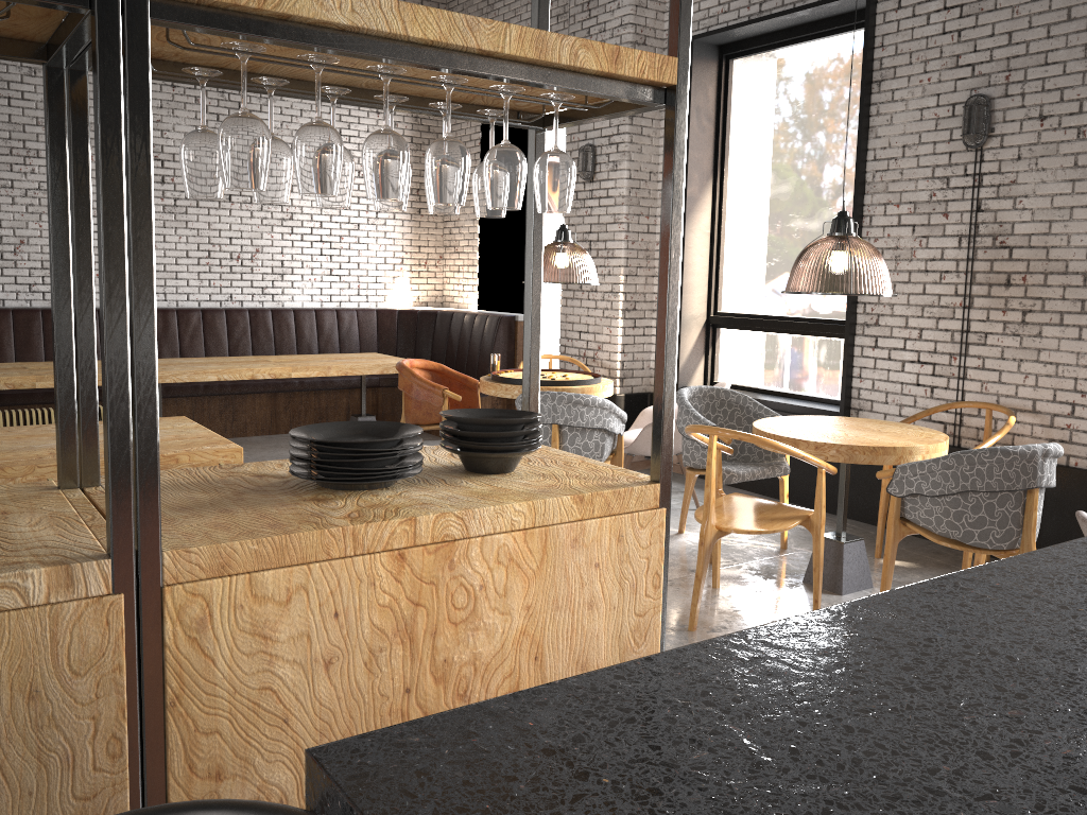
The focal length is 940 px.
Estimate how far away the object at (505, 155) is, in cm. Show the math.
Endpoints: (505, 83), (505, 210)
Real size ≈ 28.7 cm
Size in the image = 210 − 83 = 127 px
Depth = focal length × real size / size in the image = 940 × 28.7 / 127 = 212.4 cm
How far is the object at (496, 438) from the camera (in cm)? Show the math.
Endpoints: (441, 437), (541, 437)
Real size ≈ 25.3 cm
Size in the image = 541 − 441 = 100 px
Depth = focal length × real size / size in the image = 940 × 25.3 / 100 = 237.8 cm
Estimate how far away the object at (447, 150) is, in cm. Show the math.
Endpoints: (447, 73), (447, 214)
Real size ≈ 30.6 cm
Size in the image = 214 − 73 = 141 px
Depth = focal length × real size / size in the image = 940 × 30.6 / 141 = 204.0 cm
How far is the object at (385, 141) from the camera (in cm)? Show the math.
Endpoints: (386, 63), (386, 211)
Real size ≈ 30.9 cm
Size in the image = 211 − 63 = 148 px
Depth = focal length × real size / size in the image = 940 × 30.9 / 148 = 196.3 cm
